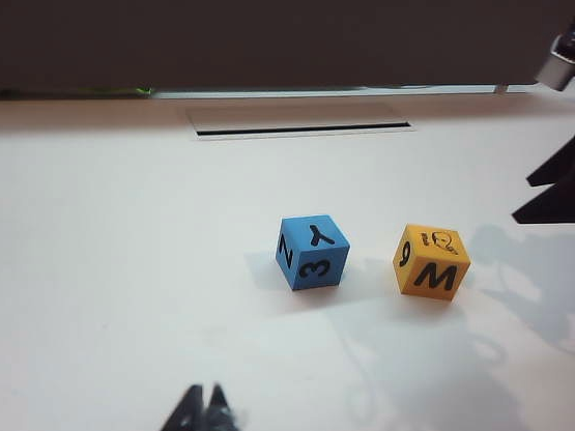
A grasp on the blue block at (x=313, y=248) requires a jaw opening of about 0.074 metres.
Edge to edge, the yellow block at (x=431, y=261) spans 0.071 metres.
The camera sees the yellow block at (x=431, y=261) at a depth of 0.433 metres.
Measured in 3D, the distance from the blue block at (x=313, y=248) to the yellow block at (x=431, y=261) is 0.111 metres.
